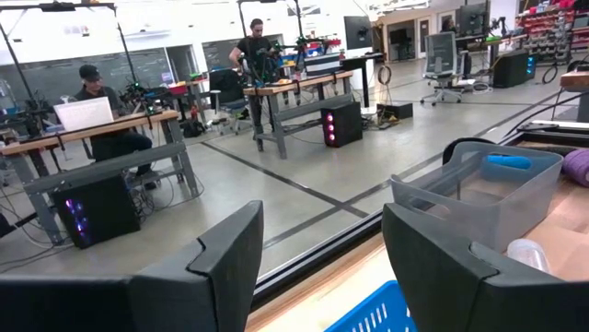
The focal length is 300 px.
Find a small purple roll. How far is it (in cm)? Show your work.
Position in the image: (575, 165)
Endpoints: (576, 150), (576, 181)
Span in pixels = 181 - 150 = 31 px
Real span: about 5.0 cm
Distance from the camera = focal length * real span / span in pixels = 300 * 5.0 / 31 = 48.4 cm
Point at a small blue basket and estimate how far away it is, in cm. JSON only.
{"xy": [379, 314], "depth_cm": 24.1}
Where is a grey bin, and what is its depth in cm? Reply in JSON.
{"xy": [485, 196], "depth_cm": 46.5}
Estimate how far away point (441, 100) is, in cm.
456.8
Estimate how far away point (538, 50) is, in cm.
433.3
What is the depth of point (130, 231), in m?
2.387
